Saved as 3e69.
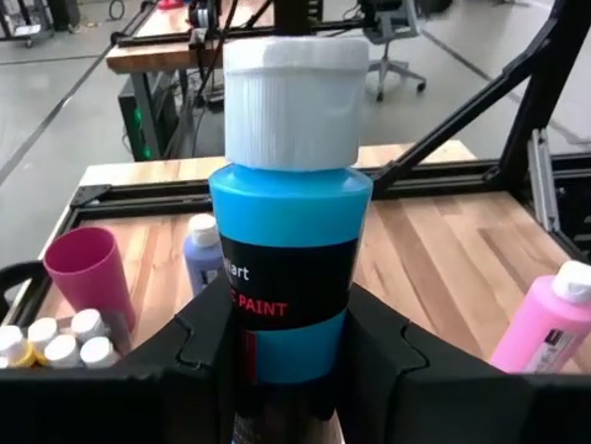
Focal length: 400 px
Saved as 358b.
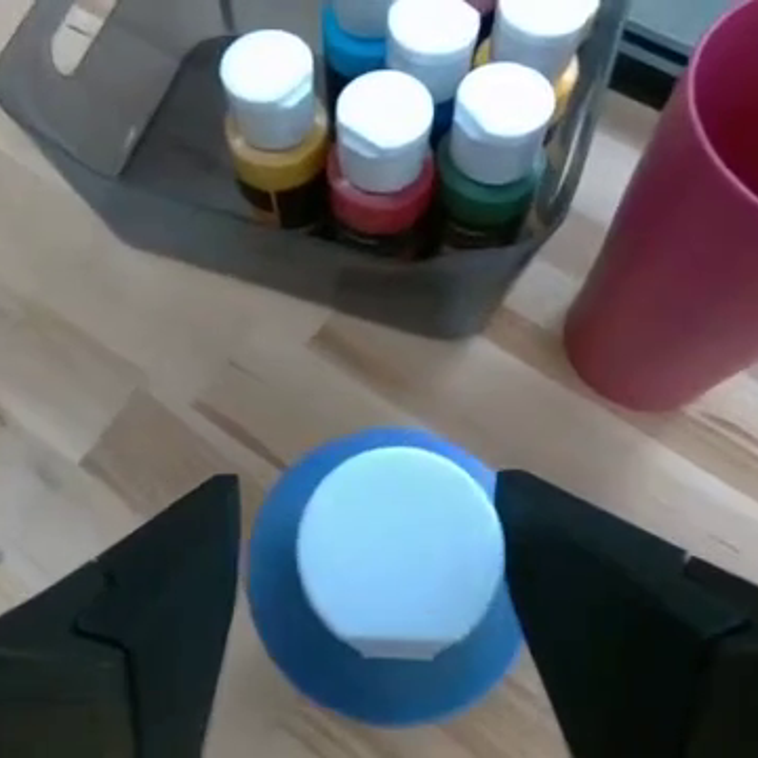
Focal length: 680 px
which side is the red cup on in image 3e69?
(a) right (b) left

b

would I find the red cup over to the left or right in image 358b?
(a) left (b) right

b

